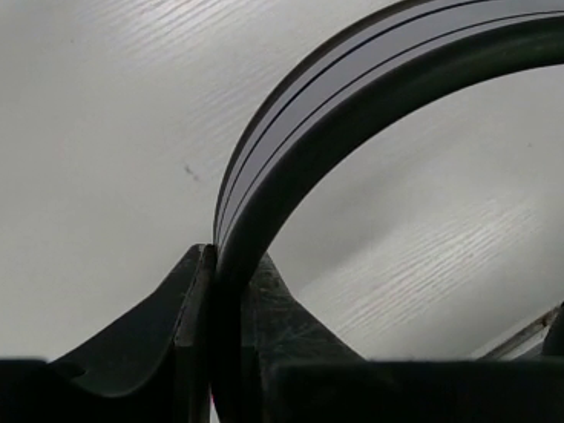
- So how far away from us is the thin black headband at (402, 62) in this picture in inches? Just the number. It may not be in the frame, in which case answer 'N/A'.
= 3.9
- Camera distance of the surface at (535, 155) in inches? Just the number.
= 15.2
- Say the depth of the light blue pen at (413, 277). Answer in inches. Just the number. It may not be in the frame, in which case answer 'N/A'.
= N/A
